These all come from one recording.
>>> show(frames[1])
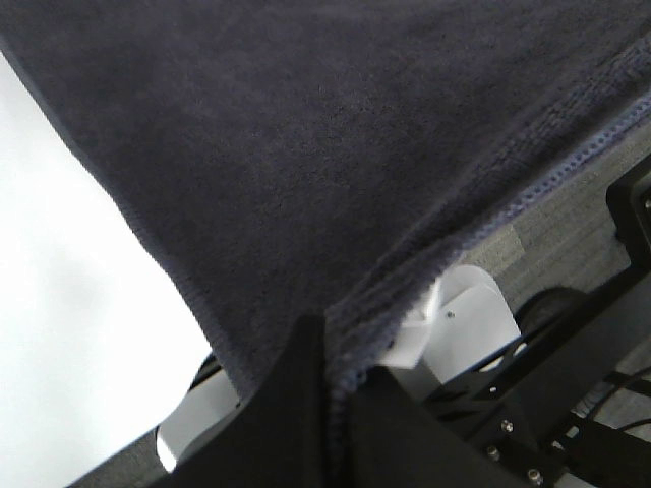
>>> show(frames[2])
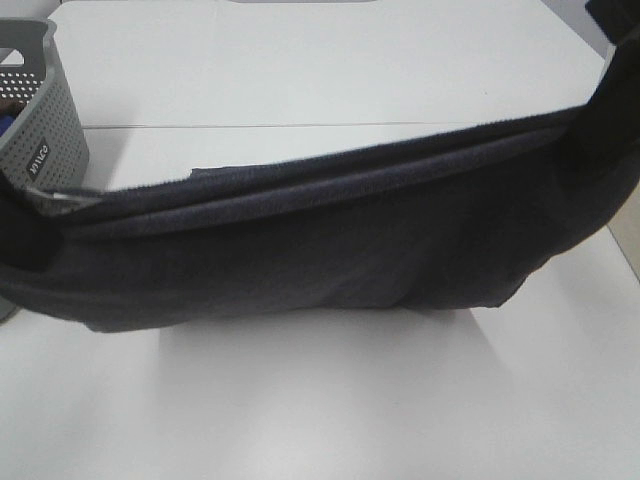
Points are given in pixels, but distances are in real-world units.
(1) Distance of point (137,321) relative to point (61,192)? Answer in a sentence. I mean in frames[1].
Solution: The distance separating point (61,192) and point (137,321) is roughly 9.4 cm.
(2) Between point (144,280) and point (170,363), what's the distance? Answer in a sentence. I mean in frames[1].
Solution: The vector from point (144,280) to point (170,363) has a length of 5.9 cm.
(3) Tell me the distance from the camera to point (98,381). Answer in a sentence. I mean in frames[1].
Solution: The camera depth at point (98,381) is 32.1 cm.
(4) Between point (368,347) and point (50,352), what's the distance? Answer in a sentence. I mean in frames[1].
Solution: The segment joining point (368,347) and point (50,352) has a length of 28.9 cm.
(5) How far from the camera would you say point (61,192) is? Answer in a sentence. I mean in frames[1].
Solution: Point (61,192) sits 31.3 cm from the camera.
